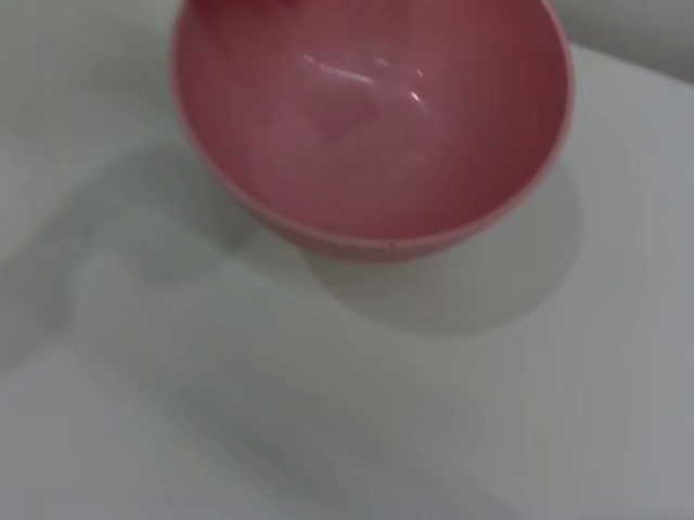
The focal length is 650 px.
Input: What's the depth of pixel (387, 122) in this frame?
Output: Pixel (387, 122) sits about 14.1 inches away.
Input: What's the straight distance from pixel (554, 248) over to pixel (528, 329)?
Output: About 2.1 inches apart.
Input: Estimate depth: pixel (554, 248).
Output: It's about 13.7 inches away.
Input: I want to know how far pixel (34, 313) is from the camera.
Output: 12.8 inches.
Input: Does pixel (528, 329) fall at a range of less than 7 inches from the camera? (Y/N)
Output: N.
Input: Where along the depth axis is pixel (193, 304), counting from the camera?
Output: 12.9 inches.
